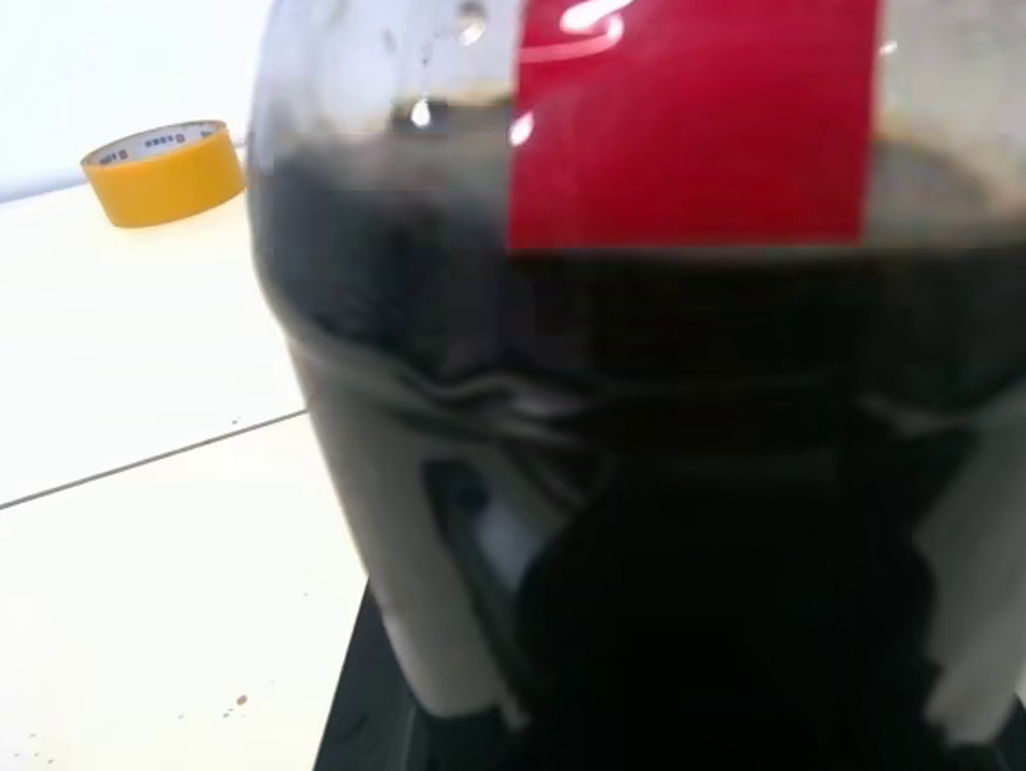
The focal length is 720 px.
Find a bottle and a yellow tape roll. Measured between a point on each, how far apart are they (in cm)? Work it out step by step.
Bottle: pixel (693, 356), depth ≈ 10.1 cm
Yellow tape roll: pixel (165, 171), depth ≈ 40.9 cm
Offset across the image ≈ 27.1 cm
Depth offset = 40.9 - 10.1 = 30.8 cm
Straight-line distance = √(offset across the image² + depth offset²) = √(27.1² + 30.8²) = 41.0 cm
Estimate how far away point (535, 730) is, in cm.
8.2
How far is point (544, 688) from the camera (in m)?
0.083
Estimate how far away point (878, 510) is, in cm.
9.5
